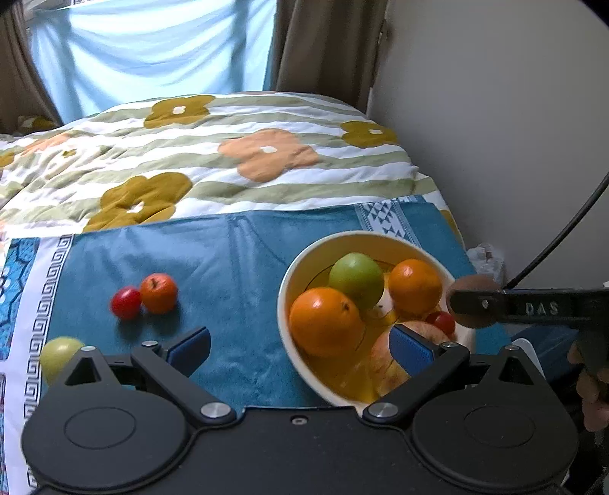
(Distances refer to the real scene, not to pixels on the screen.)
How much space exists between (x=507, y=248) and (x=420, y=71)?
0.773m

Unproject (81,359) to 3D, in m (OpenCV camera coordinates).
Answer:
(-0.077, 0.034, 0.074)

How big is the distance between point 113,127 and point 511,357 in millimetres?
1227

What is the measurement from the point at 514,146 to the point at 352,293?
779 mm

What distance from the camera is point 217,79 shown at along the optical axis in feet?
3.998

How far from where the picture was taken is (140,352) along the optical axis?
8.5 cm

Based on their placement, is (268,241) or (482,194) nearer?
(268,241)

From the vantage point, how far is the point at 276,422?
59mm

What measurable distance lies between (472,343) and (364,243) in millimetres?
161

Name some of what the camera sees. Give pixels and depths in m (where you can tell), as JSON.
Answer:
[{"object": "green fruit", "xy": [59, 356]}, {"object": "pale red apple", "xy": [385, 361]}, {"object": "black cable", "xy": [563, 232]}, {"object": "green apple", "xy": [356, 275], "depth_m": 0.250}, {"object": "red cherry-like fruit", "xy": [126, 302], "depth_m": 0.232}, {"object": "small orange-red fruit", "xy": [159, 293], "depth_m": 0.240}]

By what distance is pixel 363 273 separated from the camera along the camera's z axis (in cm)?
25.0

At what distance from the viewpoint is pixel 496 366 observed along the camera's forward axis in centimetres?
7.4

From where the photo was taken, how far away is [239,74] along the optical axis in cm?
124.1

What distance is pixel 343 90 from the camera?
1.272 metres

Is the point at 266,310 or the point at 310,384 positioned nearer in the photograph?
the point at 310,384

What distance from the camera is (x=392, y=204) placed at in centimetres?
39.4

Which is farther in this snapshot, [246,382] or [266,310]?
[266,310]

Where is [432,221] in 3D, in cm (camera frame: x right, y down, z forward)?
(19.7, -6.4, 38.8)
